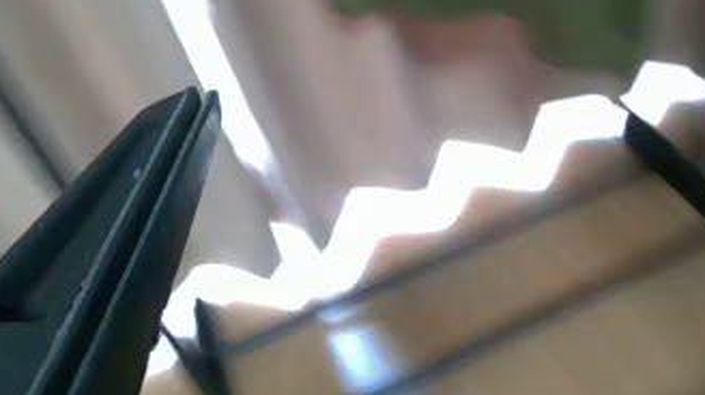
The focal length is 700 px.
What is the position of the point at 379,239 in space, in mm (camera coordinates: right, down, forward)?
(42, 62, 1098)

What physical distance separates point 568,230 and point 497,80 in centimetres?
25.2

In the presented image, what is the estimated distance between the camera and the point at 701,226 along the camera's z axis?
0.996 meters

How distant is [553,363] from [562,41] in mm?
449

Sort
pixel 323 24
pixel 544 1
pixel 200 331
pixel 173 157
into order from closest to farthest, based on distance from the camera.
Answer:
pixel 173 157
pixel 544 1
pixel 323 24
pixel 200 331

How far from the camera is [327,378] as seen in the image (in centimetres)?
99.0

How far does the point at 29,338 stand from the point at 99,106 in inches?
30.61

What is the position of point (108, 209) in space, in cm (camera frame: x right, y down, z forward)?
(-5.1, 0.2, 15.4)

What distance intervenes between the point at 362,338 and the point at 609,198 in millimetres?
432

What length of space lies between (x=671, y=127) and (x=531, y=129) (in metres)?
0.222

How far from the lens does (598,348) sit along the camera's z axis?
0.916 meters

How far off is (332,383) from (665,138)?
0.625 meters

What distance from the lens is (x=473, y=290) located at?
1019 mm

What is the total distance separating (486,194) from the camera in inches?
43.81

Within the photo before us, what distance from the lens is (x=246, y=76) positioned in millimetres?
836

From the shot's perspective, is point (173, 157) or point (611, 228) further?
point (611, 228)

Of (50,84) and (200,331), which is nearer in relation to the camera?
(50,84)

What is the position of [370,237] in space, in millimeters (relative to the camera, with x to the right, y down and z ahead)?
(29, 59, 1094)

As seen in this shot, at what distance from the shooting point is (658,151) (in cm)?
106.4

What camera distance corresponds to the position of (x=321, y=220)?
1024 mm

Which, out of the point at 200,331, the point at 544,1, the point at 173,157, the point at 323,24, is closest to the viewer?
the point at 173,157

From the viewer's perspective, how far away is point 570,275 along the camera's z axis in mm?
997

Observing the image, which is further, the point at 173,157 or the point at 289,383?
the point at 289,383
